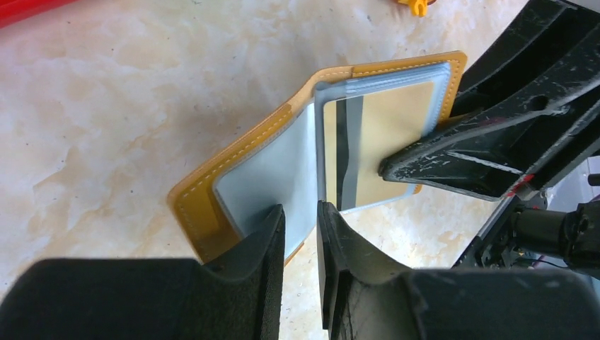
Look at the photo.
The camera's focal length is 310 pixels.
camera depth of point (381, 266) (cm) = 7.6
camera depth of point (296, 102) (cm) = 12.9
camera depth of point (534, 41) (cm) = 15.9
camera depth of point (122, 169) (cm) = 18.2
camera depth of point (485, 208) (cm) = 41.2
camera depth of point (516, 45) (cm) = 16.4
